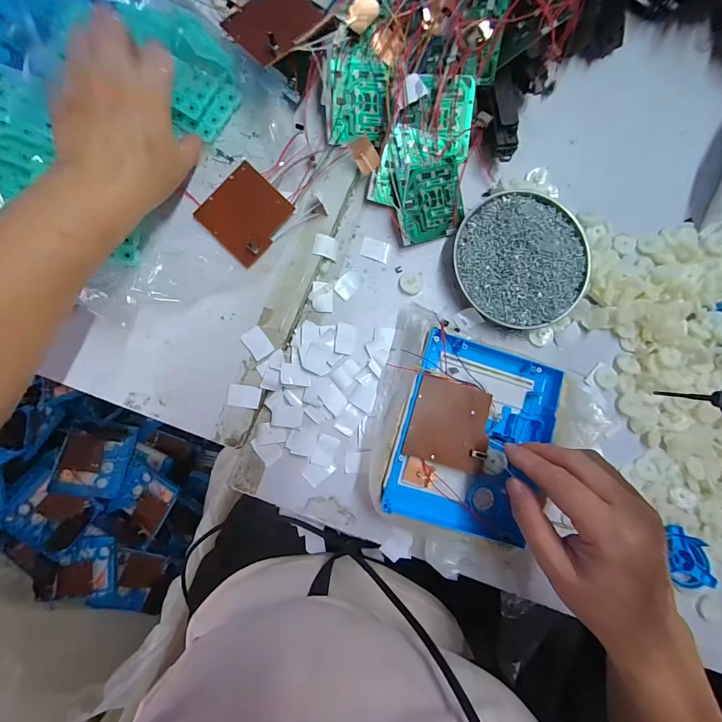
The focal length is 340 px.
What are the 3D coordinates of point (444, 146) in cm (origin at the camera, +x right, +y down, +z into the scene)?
(8.2, -21.1, 34.0)

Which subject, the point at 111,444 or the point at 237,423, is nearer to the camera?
the point at 237,423

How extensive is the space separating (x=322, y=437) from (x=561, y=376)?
0.754 ft

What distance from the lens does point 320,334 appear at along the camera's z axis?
1.105ft

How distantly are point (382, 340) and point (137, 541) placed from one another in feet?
2.703

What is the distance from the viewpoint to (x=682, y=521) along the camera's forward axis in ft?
1.163

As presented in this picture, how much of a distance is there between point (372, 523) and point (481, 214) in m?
0.320

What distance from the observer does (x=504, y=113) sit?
0.332 meters

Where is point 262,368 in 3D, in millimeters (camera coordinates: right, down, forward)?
(-92, 7, 322)

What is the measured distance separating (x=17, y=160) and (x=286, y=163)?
0.760 feet

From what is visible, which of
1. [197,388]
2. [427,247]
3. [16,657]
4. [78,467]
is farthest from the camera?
[78,467]

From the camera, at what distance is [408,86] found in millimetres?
317

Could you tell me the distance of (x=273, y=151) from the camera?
1.109 ft

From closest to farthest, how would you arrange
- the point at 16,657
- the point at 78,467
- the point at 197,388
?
the point at 197,388 < the point at 16,657 < the point at 78,467

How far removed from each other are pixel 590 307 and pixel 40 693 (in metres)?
1.010

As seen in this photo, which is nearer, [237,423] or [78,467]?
[237,423]

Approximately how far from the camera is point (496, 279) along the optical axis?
13.51 inches

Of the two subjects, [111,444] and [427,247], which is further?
[111,444]

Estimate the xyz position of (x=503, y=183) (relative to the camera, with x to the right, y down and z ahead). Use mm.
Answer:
(150, -186, 361)

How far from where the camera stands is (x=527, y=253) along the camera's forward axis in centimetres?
33.7

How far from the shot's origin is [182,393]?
0.319 meters

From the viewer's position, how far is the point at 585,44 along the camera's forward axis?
359 mm

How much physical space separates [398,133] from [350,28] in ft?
0.306
